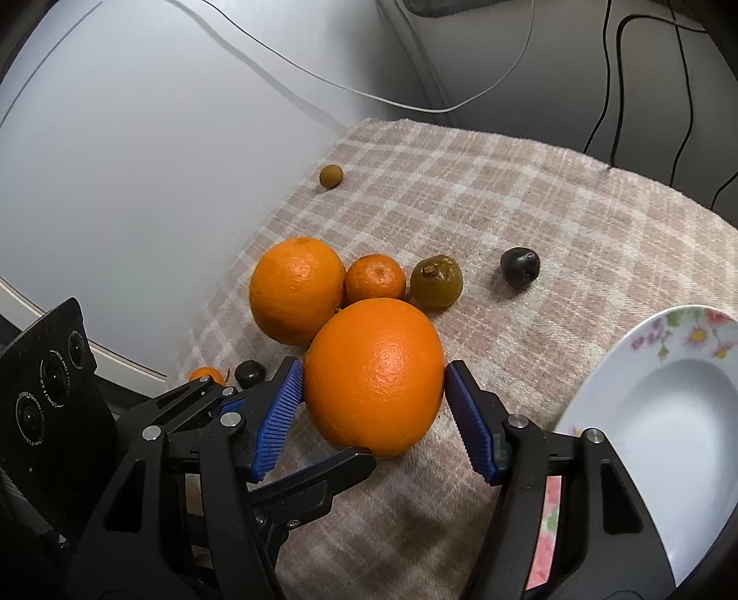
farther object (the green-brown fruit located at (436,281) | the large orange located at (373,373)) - the green-brown fruit
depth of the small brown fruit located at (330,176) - 29.0 centimeters
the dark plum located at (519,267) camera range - 14.6 centimeters
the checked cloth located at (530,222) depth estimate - 17.3 centimeters
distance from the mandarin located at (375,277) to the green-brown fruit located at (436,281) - 3.8 centimeters
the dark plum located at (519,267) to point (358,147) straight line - 25.8 centimeters
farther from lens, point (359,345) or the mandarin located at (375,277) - the mandarin located at (375,277)
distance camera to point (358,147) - 31.9 centimeters
